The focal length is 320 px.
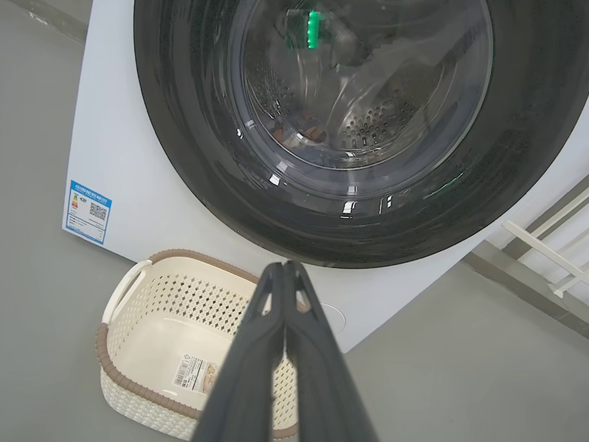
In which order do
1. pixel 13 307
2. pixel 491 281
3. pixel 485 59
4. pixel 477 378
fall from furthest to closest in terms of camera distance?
pixel 491 281 > pixel 477 378 > pixel 13 307 > pixel 485 59

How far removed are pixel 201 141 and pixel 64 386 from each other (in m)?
0.363

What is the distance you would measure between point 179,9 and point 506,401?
1139mm

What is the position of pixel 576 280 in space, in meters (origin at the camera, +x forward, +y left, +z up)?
(1.517, -1.352, -0.287)

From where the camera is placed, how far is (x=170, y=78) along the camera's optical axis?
362 mm

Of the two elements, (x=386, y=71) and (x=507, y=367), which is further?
(x=507, y=367)

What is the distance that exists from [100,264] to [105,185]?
6.27 inches

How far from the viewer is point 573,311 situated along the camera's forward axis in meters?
1.482

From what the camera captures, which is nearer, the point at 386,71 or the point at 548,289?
the point at 386,71

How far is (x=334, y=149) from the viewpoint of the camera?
0.454 meters

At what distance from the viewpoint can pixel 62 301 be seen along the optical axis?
484 mm

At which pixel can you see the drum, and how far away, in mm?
(380, 117), 425 mm

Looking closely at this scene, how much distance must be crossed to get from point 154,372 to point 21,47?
97.0cm

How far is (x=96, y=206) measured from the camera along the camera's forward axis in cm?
50.8

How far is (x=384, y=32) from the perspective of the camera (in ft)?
1.211

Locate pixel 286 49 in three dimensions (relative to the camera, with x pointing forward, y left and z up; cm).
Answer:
(39.3, 1.0, 21.2)

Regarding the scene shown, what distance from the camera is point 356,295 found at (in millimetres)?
572

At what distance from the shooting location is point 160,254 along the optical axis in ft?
1.547
